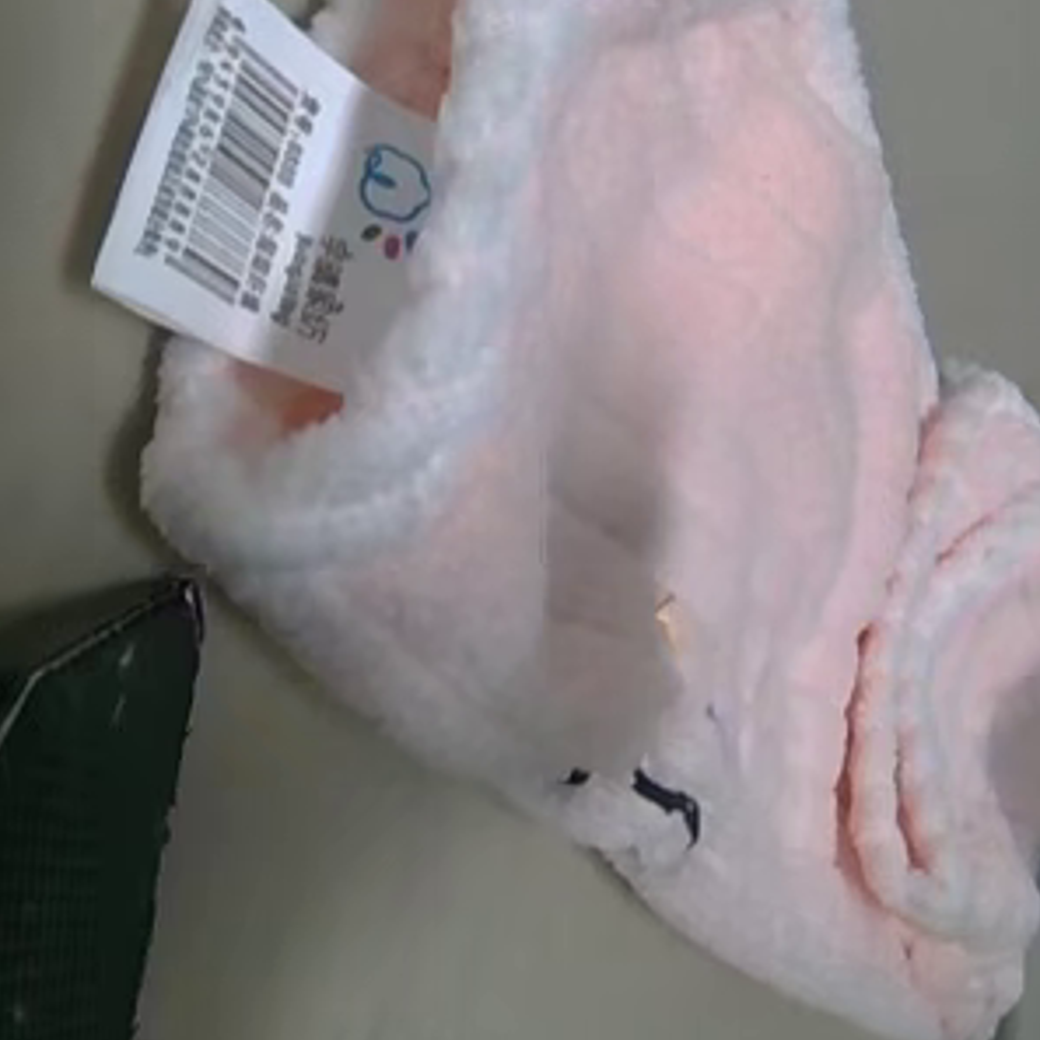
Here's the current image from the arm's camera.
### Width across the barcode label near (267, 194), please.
0.021 m

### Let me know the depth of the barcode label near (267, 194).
0.095 m

